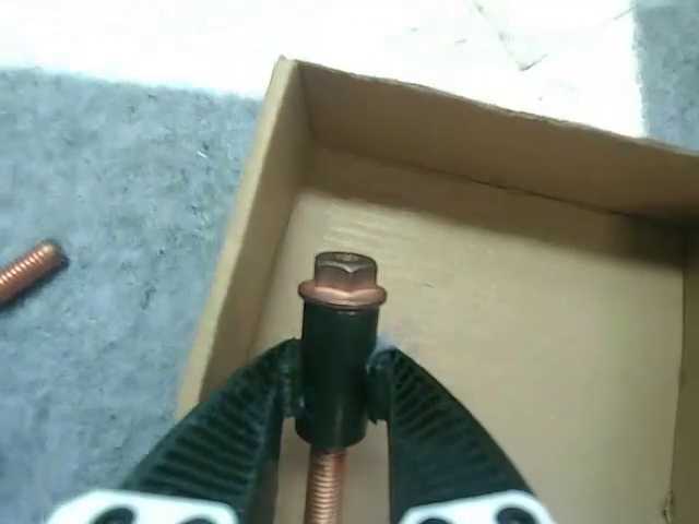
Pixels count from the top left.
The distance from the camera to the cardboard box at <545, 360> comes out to 164 mm.
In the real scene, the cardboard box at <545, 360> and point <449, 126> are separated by 84 mm, point to point.
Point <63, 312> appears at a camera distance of 157 mm.
